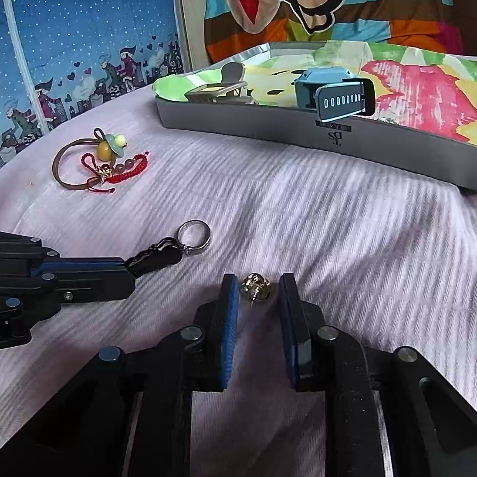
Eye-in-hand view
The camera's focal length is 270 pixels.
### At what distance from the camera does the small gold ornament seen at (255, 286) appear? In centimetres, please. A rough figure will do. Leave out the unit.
11

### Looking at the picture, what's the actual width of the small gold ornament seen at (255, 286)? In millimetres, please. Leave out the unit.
13

